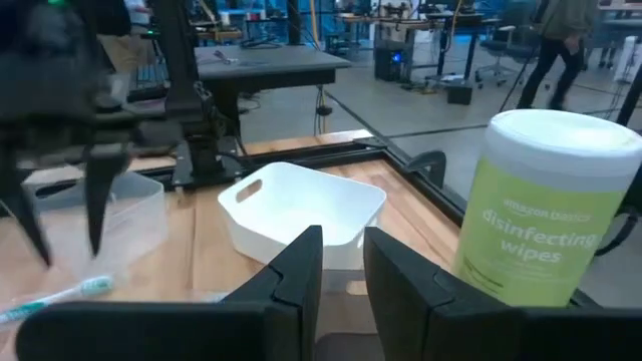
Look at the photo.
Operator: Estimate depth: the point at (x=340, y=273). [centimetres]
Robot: around 30.5cm
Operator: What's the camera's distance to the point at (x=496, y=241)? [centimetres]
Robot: around 28.2cm
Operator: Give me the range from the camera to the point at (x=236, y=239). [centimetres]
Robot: around 43.8cm
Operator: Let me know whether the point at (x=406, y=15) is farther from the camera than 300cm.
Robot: yes
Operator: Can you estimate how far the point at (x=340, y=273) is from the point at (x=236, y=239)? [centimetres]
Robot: around 18.7cm
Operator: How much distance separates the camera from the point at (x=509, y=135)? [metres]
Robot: around 0.255m
